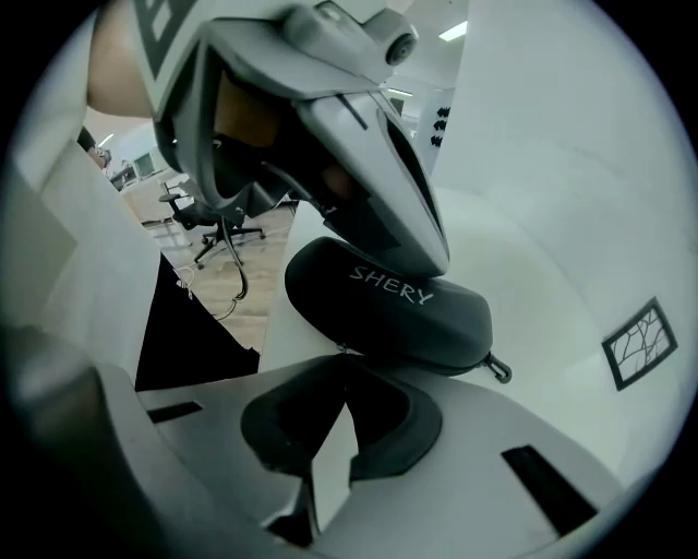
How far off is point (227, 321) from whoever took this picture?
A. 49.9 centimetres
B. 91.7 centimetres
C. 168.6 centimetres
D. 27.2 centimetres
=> B
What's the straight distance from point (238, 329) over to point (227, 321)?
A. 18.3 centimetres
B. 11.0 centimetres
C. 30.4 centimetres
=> B
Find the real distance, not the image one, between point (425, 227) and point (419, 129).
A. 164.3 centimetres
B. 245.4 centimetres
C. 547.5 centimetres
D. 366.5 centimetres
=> C
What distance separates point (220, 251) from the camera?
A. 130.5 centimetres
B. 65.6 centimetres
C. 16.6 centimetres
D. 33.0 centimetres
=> A
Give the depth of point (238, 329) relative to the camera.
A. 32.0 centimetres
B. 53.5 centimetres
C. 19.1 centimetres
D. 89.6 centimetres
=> D
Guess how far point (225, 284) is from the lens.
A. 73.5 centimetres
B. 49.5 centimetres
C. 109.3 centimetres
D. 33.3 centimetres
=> C
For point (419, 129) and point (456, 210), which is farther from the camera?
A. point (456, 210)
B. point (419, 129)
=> B
